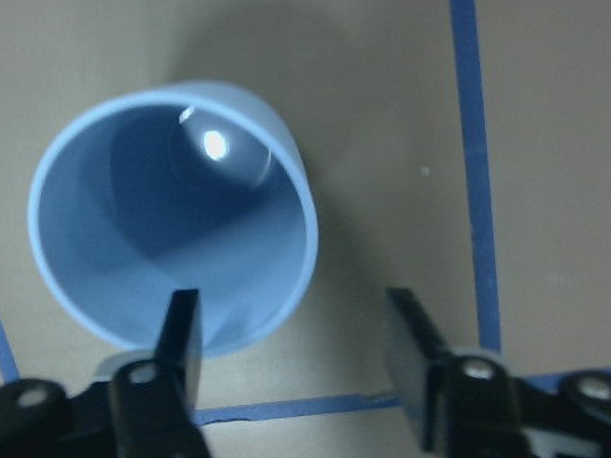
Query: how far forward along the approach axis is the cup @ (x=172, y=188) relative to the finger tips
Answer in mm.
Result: 92
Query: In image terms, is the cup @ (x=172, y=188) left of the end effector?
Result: yes
